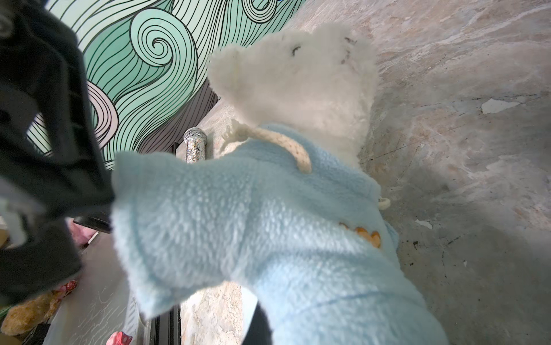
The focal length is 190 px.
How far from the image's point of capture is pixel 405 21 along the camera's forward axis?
277 millimetres

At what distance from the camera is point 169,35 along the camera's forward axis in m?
0.51

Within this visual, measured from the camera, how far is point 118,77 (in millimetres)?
509

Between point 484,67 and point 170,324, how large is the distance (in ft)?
1.49

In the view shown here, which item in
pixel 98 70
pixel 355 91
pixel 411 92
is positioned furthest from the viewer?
pixel 98 70

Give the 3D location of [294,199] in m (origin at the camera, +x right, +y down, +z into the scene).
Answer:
(0.004, 0.010, 0.070)

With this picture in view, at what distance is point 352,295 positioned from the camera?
5.2 centimetres

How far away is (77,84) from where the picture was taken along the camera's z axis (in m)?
0.07

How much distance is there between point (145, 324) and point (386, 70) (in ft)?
1.57

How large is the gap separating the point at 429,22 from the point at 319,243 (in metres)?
0.33

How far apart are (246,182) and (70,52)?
0.09m

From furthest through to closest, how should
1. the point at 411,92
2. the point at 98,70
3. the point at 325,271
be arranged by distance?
the point at 98,70 > the point at 411,92 > the point at 325,271

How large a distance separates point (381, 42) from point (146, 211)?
13.68 inches

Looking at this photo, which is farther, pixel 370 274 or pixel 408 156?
pixel 408 156

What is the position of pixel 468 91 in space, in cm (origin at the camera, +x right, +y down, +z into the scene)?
(17.3, -6.8, 18.1)

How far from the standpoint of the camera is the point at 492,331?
0.11 m

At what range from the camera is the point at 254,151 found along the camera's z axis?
0.10 metres

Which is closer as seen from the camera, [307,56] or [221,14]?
[307,56]

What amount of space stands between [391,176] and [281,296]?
0.17m

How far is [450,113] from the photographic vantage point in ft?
0.59

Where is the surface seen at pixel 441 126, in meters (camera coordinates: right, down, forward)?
(0.146, -0.037, 0.180)

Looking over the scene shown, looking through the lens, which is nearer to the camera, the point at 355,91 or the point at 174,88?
the point at 355,91

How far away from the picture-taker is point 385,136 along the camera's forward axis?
0.21m
